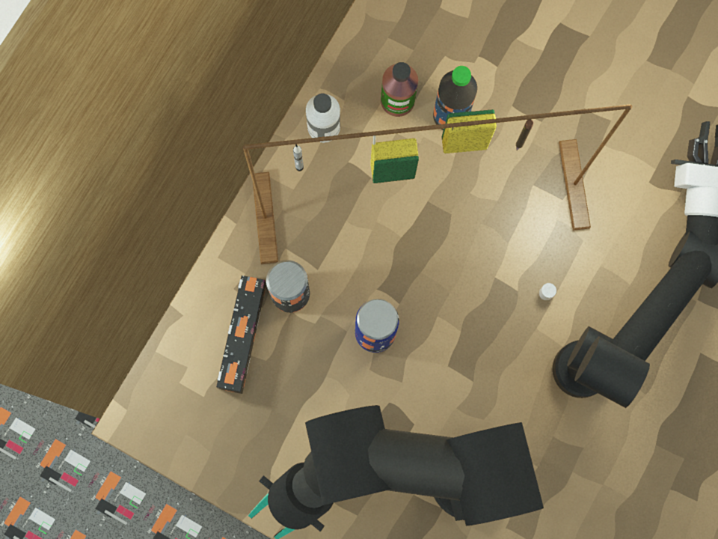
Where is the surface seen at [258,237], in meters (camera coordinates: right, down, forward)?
(-0.172, -0.054, 1.888)

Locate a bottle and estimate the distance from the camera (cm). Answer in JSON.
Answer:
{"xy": [323, 116], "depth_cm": 183.7}

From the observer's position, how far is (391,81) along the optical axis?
1840mm

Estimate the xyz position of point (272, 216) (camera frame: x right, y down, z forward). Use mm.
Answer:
(-148, -90, 1895)

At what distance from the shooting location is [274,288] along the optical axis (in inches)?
69.15

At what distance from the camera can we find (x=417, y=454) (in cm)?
142.5

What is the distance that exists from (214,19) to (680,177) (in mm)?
866

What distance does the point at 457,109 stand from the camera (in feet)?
6.008

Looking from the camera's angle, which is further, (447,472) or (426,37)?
(426,37)

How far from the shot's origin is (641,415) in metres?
1.843

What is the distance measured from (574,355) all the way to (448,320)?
0.855 ft

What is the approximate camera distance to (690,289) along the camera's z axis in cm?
172.7

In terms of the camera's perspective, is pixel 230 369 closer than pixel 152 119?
Yes

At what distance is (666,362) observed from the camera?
1.862 m

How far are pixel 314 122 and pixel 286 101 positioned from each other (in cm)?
101.1

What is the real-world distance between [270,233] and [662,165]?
69.3cm

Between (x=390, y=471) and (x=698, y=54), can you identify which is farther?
(x=698, y=54)

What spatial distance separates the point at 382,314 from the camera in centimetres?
172.6
